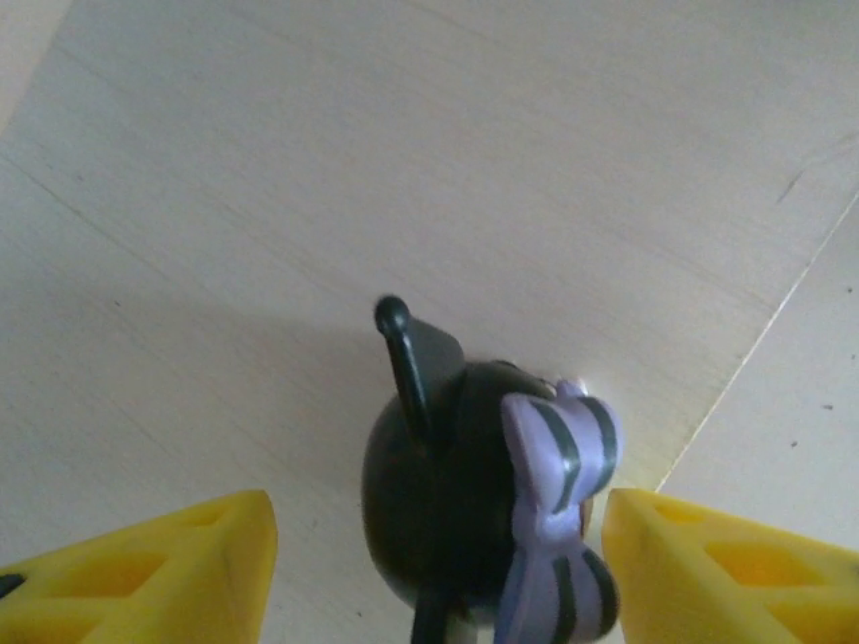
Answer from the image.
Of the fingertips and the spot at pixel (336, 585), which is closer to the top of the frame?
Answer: The fingertips.
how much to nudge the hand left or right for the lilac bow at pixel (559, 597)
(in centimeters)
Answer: Right 1.3 centimeters.
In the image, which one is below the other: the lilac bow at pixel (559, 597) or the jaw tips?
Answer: The lilac bow at pixel (559, 597).
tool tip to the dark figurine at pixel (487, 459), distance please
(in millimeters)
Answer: 28 millimeters.
